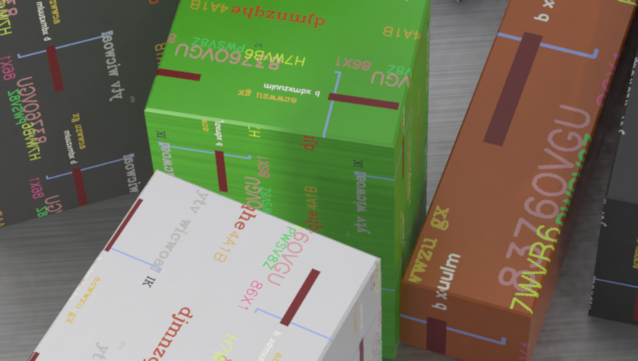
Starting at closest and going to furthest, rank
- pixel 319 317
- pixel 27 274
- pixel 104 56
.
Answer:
pixel 319 317 < pixel 104 56 < pixel 27 274

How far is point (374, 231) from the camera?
2.132 ft

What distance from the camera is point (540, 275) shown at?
0.682m

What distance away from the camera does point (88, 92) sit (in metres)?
0.704

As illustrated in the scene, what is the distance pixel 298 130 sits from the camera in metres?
0.616

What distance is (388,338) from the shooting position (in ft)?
2.296

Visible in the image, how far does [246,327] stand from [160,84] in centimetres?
12.7

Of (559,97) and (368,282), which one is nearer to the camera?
(368,282)

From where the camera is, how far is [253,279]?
533 millimetres

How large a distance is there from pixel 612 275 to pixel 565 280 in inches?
1.39

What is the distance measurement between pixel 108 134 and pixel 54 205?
1.60 inches

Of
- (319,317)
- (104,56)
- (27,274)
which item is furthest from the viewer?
(27,274)

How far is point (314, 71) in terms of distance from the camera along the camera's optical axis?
0.630 m

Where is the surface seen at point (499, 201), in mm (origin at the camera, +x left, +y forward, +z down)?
(-62, 701, 7)

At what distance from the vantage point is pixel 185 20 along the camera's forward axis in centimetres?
64.3

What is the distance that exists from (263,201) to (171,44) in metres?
0.057

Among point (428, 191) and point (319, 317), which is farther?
point (428, 191)

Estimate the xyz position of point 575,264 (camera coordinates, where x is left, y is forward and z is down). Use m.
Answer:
(-0.091, 0.732, 0.030)

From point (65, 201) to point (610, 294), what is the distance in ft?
0.653

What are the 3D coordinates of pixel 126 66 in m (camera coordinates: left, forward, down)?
(0.066, 0.699, -0.039)

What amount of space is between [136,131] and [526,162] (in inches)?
5.42

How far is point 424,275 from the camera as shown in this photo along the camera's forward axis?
684 mm

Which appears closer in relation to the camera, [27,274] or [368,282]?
[368,282]
